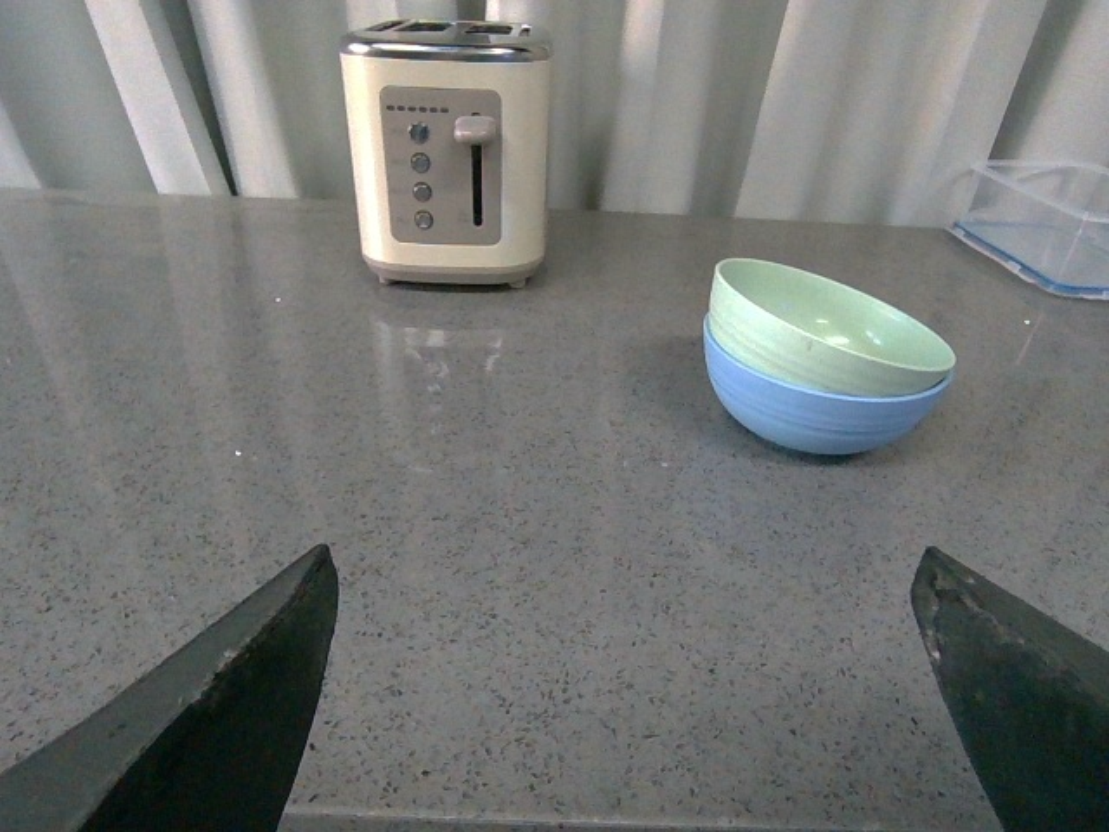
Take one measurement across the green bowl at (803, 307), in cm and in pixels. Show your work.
Physical span ≈ 12.3 cm
Edges: (711, 298), (943, 375)
Span in the image = sqrt((943 - 711)^2 + (375 - 298)^2) = 244 px
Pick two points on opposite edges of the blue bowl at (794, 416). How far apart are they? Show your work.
Physical span ≈ 11.0 cm
Edges: (710, 374), (920, 421)
Span in the image = sqrt((920 - 710)^2 + (421 - 374)^2) = 215 px
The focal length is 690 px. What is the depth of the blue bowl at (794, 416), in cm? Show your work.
Distance = focal length * physical span / span in the image = 690 * 11.0 / 215 = 35.3 cm
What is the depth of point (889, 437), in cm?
36.2
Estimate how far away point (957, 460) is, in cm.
39.3
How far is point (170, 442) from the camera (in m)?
0.376
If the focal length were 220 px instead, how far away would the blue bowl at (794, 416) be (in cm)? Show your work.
Distance = focal length * physical span / span in the image = 220 * 11.0 / 215 = 11.3 cm
